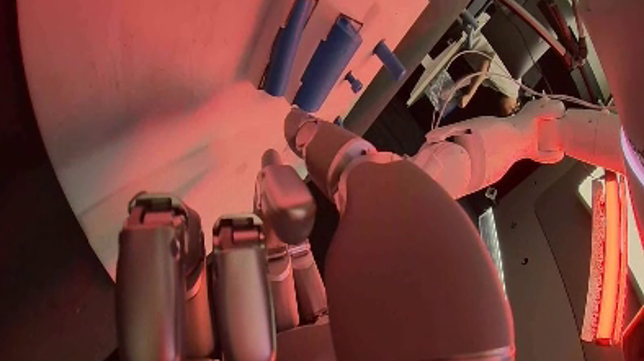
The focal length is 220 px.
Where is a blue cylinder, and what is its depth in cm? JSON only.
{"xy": [344, 40], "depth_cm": 12.7}
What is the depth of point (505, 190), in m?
2.60
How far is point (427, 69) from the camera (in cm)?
138.9
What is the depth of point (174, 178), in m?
0.13
